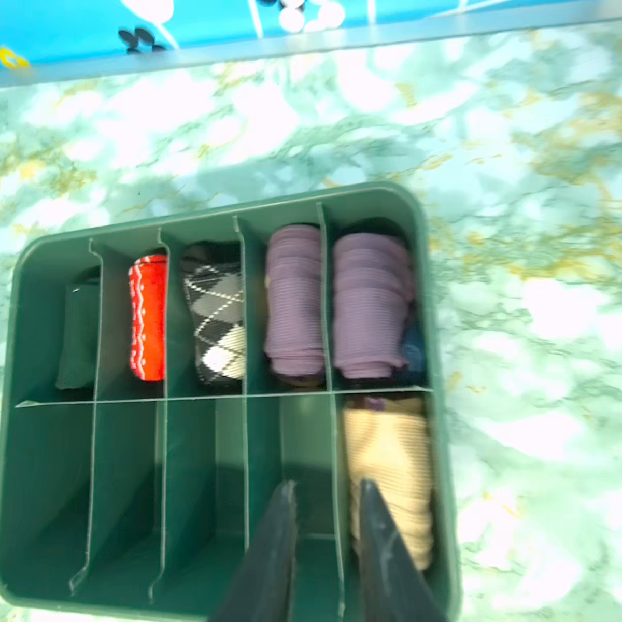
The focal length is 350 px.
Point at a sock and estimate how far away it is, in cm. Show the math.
Location: (209, 262)
Opposite edges: (209, 242), (218, 385)
Span in pixels = √((218 - 209)² + (385 - 242)²) = 143 px
Actual span ≈ 10.1 cm
Depth = focal length · actual span / span in pixels = 350 · 10.1 / 143 = 24.7 cm
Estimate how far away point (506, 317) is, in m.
0.27
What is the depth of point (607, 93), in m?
0.27
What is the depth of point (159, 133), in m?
0.36
